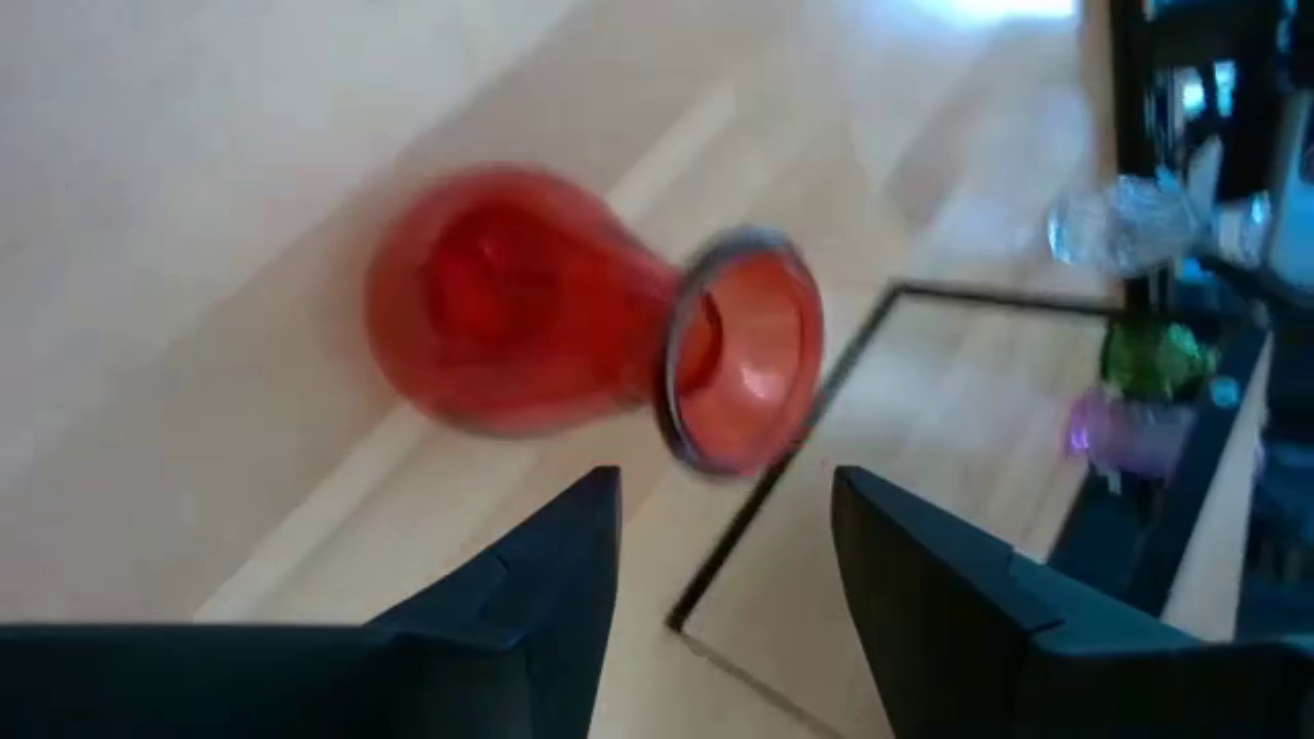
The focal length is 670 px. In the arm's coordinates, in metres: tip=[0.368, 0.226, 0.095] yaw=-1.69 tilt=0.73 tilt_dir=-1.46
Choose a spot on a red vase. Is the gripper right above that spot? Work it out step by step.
Red vase: pixel (555, 327)
Spot straight below the gripper: (699, 483)
Gap right in the image ≈ -0.003 m
Gap up in the image ≈ 0.024 m
Image right, in the arm's axes = (cos(yaw), sin(yaw)) = (cos(-1.69), sin(-1.69)) = (-0.119, -0.993)
Image up, in the arm's axes = (-sin(yaw), cos(yaw)) = (0.993, -0.119)
Move = gap right × image right + gap up × image up = -0.003 × (-0.119, -0.993) + 0.024 × (0.993, -0.119) = (0.024, 0.000) m
Target = tip + move = (0.368, 0.226) + (0.024, 0.000) = (0.392, 0.226) m
Length of the move = √(0.024² + 0.000²) = 0.024 m
Lined up (within 0.02 m)? 0.024 ≥ 0.02, so no
